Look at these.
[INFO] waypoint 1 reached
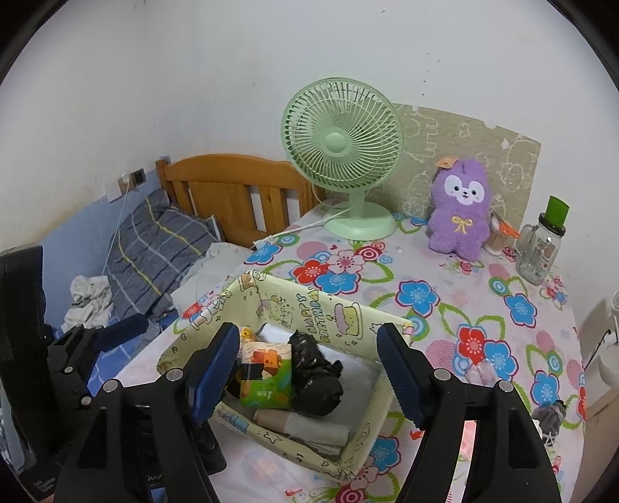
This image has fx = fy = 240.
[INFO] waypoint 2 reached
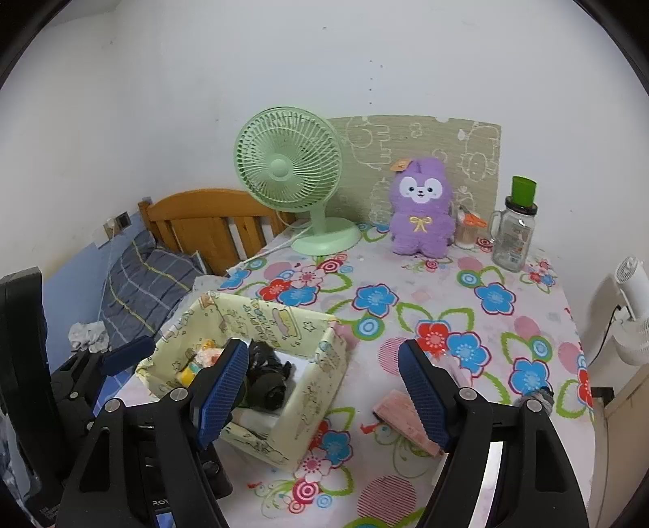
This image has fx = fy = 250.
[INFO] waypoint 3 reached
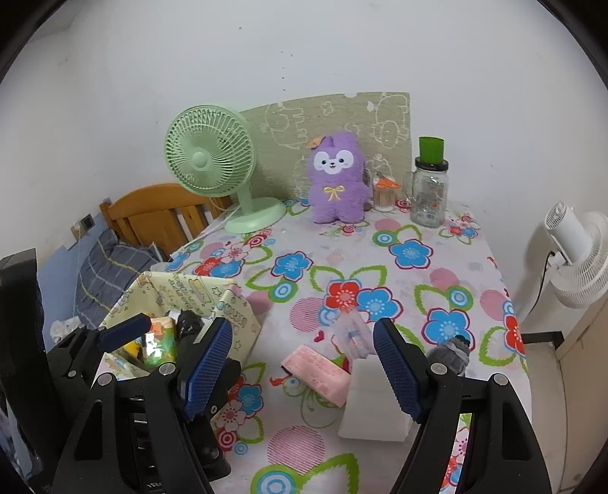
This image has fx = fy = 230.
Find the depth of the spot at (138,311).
around 303 mm

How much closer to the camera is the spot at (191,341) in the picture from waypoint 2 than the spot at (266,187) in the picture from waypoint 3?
382 mm

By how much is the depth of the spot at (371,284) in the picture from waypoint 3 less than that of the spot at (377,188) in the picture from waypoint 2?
238 mm

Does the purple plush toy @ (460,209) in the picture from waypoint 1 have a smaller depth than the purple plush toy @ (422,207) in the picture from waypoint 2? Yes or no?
yes

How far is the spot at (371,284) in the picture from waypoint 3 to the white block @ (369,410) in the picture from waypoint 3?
around 204 mm

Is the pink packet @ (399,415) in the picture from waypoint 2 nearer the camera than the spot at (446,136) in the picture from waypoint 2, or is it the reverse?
the pink packet @ (399,415) in the picture from waypoint 2

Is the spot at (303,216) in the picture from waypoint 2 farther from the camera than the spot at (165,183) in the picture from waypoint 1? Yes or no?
no

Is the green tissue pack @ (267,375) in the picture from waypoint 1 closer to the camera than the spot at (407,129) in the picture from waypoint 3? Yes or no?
yes

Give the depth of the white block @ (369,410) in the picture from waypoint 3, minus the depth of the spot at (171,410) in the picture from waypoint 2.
124 mm

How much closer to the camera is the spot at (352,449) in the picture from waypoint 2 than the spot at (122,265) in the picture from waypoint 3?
621 mm

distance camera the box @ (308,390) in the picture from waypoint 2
around 200 mm

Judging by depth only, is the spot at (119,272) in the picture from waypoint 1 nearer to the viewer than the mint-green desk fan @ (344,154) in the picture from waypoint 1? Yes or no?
no

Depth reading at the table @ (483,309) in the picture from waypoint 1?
around 315 mm

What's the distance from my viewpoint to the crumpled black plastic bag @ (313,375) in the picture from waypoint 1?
around 221 mm

